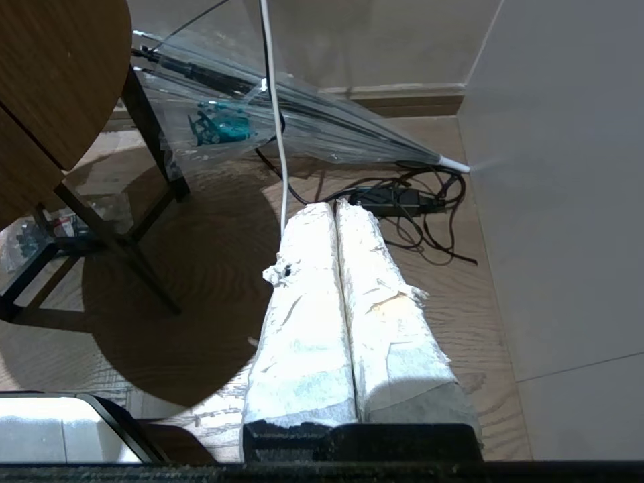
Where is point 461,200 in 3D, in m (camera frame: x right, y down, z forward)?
(0.245, -0.072, 0.778)

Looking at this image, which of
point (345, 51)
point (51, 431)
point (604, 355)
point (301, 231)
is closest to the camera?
point (301, 231)

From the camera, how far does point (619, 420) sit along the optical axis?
17.67 inches

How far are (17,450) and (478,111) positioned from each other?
793 mm

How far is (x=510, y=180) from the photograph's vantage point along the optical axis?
649 mm

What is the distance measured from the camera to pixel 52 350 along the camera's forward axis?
0.67m

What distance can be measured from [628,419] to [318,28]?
633 millimetres

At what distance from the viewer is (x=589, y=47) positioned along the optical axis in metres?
0.46

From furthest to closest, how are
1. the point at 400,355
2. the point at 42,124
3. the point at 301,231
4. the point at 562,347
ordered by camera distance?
1. the point at 562,347
2. the point at 42,124
3. the point at 301,231
4. the point at 400,355

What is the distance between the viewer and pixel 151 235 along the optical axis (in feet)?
2.45

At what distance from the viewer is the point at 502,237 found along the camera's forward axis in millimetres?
680

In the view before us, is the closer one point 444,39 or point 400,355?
point 400,355

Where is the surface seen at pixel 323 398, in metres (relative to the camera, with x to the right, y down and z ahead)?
(0.000, 0.026, 0.072)

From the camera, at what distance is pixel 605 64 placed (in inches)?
17.34

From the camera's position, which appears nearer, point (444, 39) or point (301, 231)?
point (301, 231)

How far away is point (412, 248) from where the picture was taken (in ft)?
2.45

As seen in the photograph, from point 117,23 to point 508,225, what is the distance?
1.883 feet

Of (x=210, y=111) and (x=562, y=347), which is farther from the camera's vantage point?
(x=210, y=111)

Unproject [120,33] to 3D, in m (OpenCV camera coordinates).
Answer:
(-0.161, -0.166, 0.330)

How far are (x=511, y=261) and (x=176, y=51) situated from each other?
1.999 feet

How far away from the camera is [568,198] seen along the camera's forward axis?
511 mm
